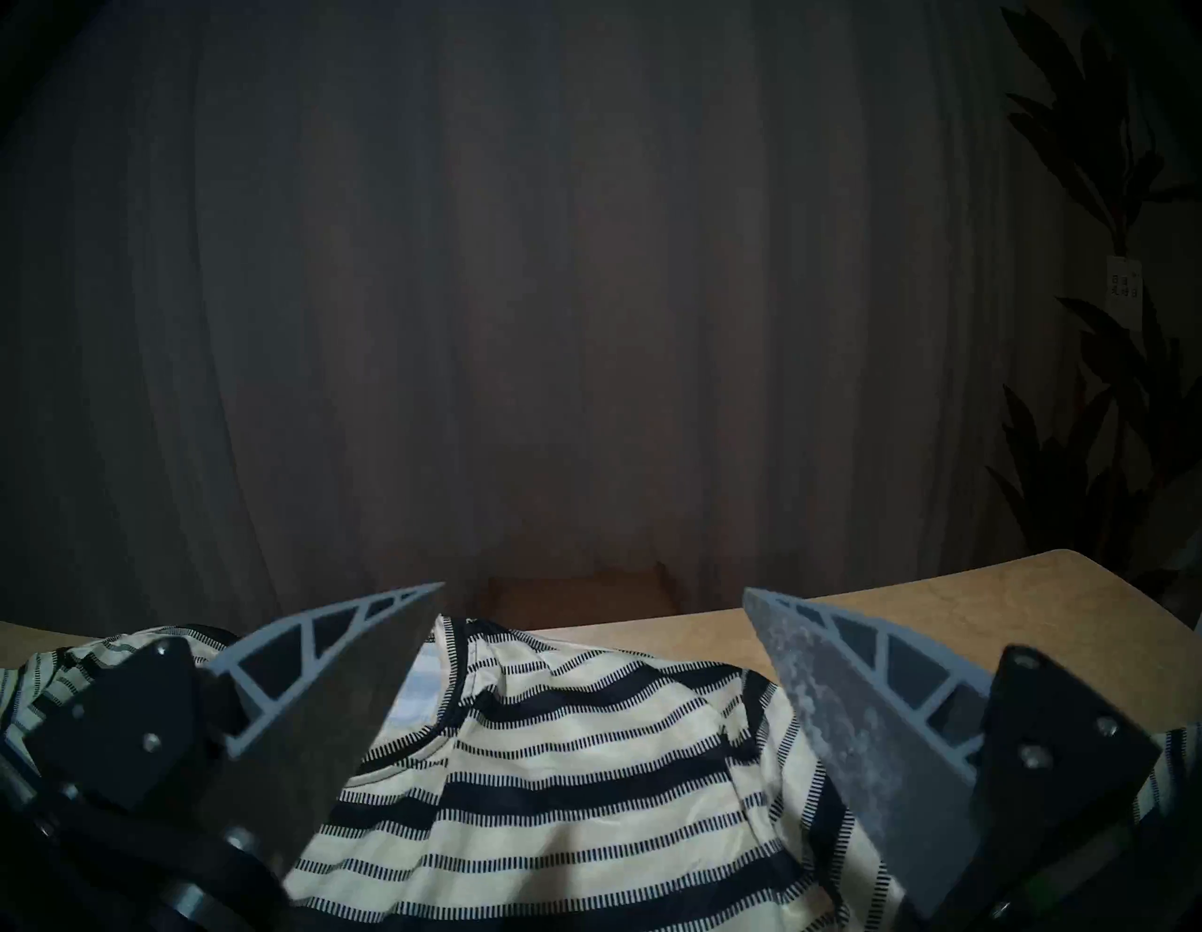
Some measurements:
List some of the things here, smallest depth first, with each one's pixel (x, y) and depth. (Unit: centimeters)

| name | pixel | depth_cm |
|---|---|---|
| striped shirt | [522, 780] | 19.1 |
| grey curtain | [306, 304] | 75.7 |

